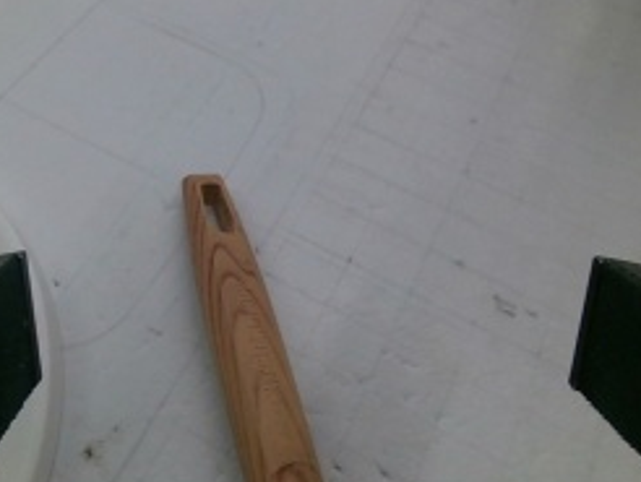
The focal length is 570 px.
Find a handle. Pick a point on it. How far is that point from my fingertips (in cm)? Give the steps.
Where the fingertips would meet: pixel (296, 282), depth ≈ 11.4 cm
Handle: pixel (251, 368), depth ≈ 16.5 cm
Forward = object depth − fingertip depth = 16.5 − 11.4 = 5.1 cm
Right of the fingertips ≈ -0.9 cm
Down from the fingertips ≈ 2.8 cm
Straight-line distance = √(forward² + right² + down²) = √(5.1² + (-0.9)² + 2.8²) = 5.9 cm
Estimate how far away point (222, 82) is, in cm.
24.3
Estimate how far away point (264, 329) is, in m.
0.172
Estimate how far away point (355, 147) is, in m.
0.230
